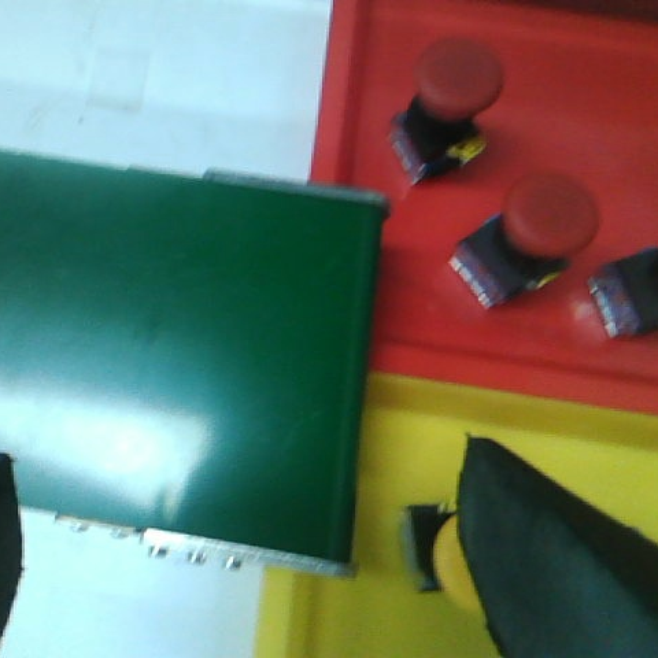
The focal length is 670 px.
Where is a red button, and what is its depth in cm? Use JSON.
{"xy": [458, 71], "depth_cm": 29.4}
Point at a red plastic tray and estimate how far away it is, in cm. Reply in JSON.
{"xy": [586, 108], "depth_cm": 37.2}
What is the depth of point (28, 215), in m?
0.282
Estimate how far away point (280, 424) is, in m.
0.262
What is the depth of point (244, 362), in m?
0.268
